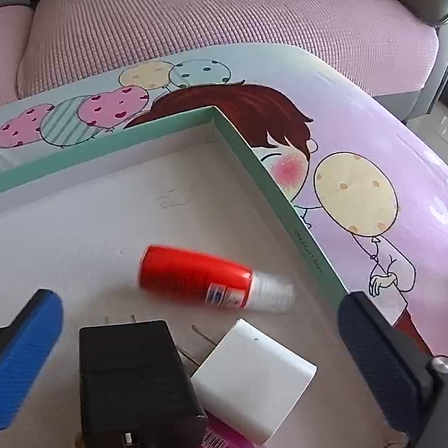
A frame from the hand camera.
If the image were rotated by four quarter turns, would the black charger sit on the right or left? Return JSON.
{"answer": "left"}
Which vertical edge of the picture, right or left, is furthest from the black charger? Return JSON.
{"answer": "right"}
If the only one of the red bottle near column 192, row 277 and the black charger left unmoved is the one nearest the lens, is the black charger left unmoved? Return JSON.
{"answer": "yes"}
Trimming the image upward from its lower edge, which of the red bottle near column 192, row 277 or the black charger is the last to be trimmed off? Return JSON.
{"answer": "the red bottle"}
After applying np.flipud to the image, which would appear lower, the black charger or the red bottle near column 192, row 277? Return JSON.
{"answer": "the red bottle"}
